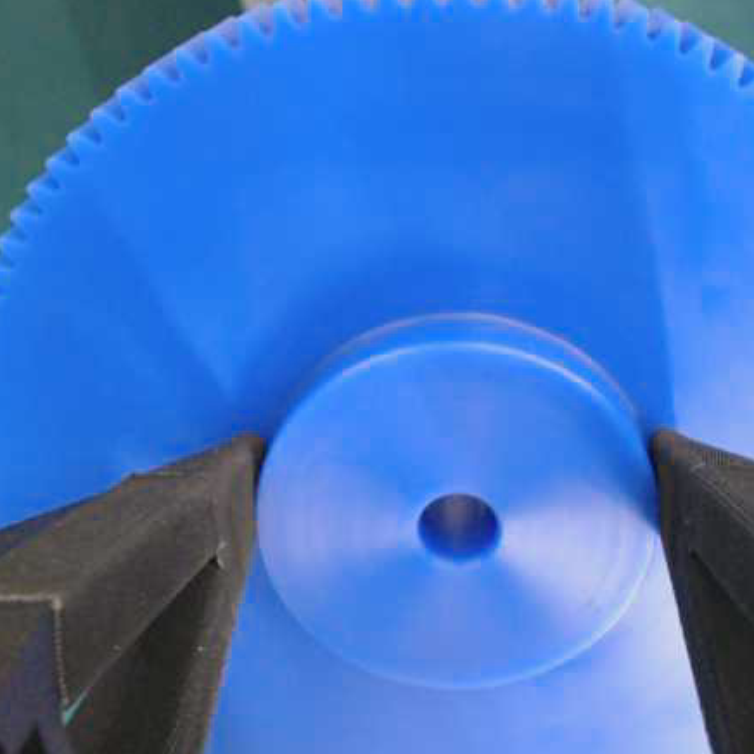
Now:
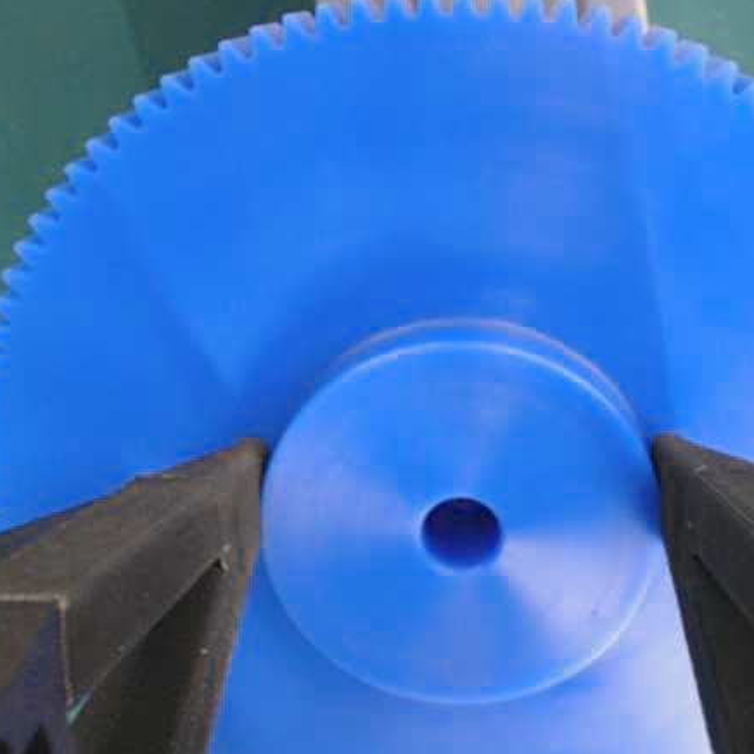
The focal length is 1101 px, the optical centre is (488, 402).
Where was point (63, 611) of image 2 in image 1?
on the gripper
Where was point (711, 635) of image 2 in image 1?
on the gripper
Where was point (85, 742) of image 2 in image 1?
on the gripper
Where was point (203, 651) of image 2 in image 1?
on the gripper
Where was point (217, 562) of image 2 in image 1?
on the gripper
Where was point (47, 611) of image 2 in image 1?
on the gripper
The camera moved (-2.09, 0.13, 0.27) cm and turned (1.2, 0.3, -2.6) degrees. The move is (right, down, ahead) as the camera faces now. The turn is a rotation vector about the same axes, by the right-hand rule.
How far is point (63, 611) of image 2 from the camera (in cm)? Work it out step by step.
Match in image 1: it moves with the camera, so can't triangulate
Depth: about 10.0 cm
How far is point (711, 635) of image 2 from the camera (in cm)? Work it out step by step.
Match in image 1: it moves with the camera, so can't triangulate
Depth: about 13.6 cm
